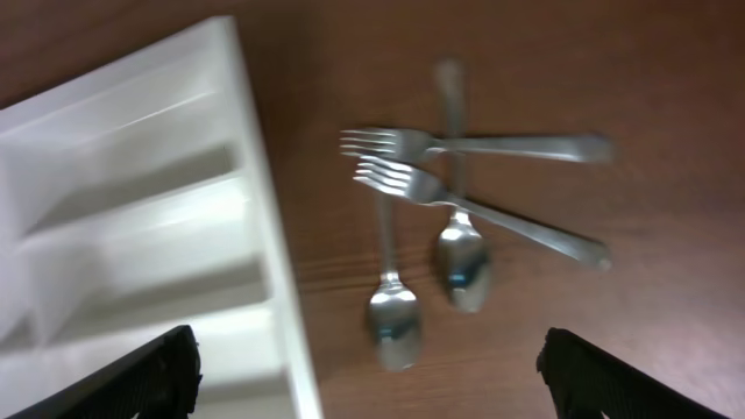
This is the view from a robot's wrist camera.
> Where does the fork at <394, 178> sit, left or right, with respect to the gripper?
right
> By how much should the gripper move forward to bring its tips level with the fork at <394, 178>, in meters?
0.214
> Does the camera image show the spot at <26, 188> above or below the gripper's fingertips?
above
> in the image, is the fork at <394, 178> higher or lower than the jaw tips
higher
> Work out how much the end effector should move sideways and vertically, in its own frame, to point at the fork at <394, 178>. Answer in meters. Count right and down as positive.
[0.018, 0.033]
